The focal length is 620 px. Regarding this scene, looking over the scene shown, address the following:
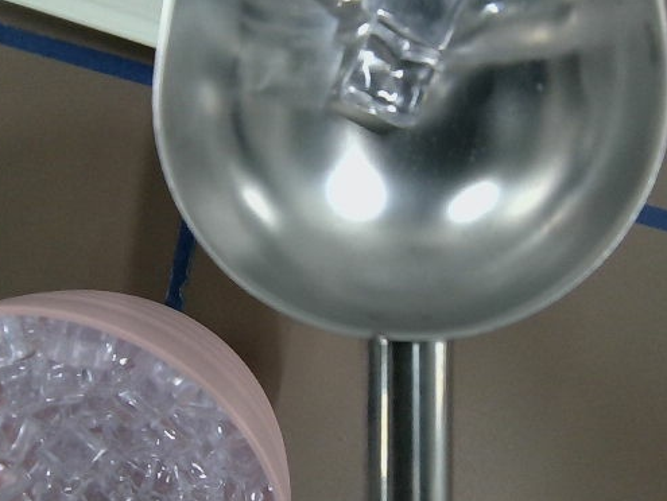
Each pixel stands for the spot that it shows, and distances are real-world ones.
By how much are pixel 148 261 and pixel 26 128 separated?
8.8cm

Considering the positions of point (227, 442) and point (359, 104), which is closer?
point (359, 104)

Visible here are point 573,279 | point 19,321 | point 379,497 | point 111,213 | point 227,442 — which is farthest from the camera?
point 111,213

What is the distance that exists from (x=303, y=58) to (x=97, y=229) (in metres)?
0.21

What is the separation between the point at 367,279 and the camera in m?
0.14

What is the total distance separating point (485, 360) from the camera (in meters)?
0.32

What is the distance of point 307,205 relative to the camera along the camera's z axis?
0.469 feet

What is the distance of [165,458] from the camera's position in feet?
0.99

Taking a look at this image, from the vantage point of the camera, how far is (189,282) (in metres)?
0.33

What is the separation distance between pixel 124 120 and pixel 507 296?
0.24 m

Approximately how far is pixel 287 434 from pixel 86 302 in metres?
0.15

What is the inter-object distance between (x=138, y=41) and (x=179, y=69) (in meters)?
0.17

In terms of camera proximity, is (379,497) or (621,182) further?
(621,182)

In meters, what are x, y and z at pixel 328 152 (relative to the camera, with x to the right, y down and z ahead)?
(-0.001, -0.023, 0.148)

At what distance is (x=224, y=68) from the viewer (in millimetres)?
142

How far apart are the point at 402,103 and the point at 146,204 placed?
0.670 feet

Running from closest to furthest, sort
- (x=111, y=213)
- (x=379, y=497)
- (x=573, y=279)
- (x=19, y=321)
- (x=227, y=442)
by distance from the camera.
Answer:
(x=379, y=497) → (x=573, y=279) → (x=19, y=321) → (x=227, y=442) → (x=111, y=213)

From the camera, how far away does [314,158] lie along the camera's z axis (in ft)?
0.48

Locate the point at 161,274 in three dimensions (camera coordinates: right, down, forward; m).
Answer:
(-0.091, 0.012, 0.331)

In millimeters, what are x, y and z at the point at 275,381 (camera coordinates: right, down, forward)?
(-32, 72, 341)

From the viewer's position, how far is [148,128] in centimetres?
30.8

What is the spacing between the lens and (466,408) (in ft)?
1.09

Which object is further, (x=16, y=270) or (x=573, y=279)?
(x=16, y=270)
